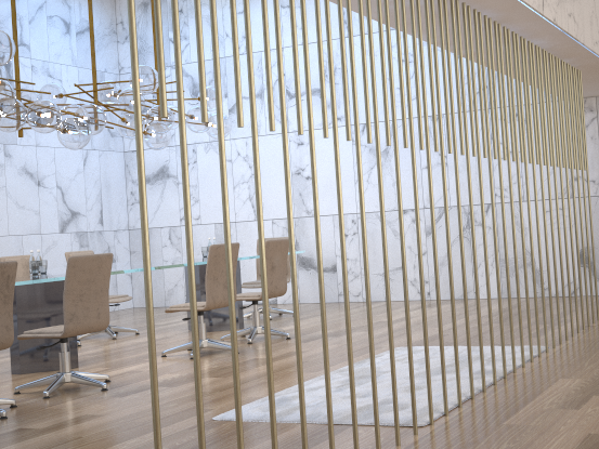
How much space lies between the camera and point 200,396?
10.4 ft

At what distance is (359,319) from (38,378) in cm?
420

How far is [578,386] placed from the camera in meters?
5.91

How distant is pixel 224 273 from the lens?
343 inches

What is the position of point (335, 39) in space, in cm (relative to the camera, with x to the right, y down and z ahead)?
(51, -264, 1364)

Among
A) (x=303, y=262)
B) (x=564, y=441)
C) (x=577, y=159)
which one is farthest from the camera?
(x=303, y=262)

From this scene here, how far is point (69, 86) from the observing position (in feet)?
47.0

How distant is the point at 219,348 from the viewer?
8.73m

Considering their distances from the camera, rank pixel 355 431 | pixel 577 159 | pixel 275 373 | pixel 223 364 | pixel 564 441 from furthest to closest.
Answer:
pixel 577 159 → pixel 223 364 → pixel 275 373 → pixel 564 441 → pixel 355 431

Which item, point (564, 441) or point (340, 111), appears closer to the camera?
point (564, 441)

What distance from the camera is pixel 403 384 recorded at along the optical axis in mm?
6296

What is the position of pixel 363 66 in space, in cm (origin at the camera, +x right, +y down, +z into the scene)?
(31, -76, 458)

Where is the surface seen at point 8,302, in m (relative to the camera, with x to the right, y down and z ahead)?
(-1.92, 0.51, 6.35)

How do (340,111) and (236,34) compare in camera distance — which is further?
(340,111)

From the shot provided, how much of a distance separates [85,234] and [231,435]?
9750mm

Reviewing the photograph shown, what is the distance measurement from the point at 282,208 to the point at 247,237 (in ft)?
2.41

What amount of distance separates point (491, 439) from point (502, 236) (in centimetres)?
816

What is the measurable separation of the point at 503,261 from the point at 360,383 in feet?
21.6

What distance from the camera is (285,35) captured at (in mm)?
13992

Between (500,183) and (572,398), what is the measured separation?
1.67 meters

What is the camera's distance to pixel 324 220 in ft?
45.2

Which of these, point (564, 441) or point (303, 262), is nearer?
point (564, 441)

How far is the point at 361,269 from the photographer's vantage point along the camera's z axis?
13527 mm
